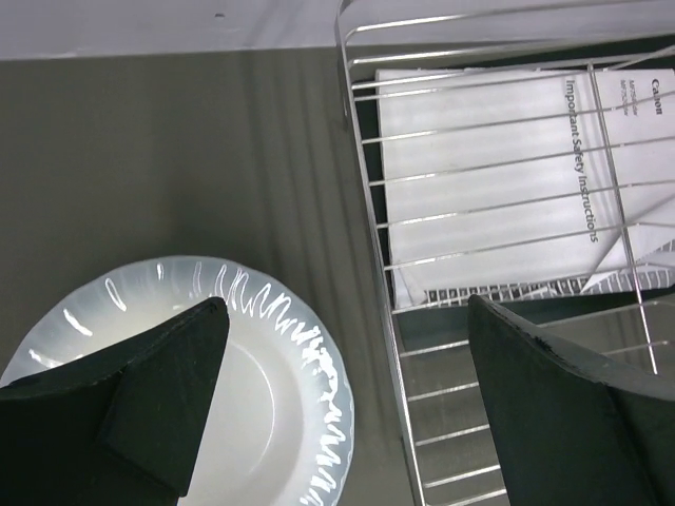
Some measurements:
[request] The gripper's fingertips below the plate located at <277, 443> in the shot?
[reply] No.
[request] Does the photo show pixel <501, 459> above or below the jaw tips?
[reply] Below.
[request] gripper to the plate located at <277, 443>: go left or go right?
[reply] Left.
